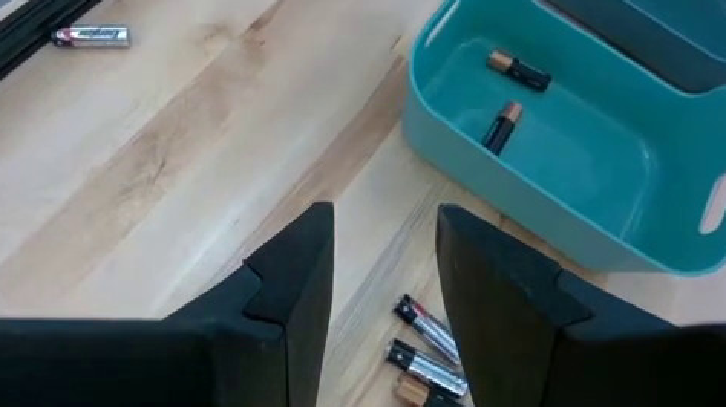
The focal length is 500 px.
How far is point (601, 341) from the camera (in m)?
0.05
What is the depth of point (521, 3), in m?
0.35
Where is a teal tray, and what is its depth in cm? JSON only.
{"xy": [622, 149], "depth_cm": 36.4}
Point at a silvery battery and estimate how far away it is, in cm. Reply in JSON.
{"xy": [74, 37], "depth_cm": 33.3}
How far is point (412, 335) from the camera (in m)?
0.30
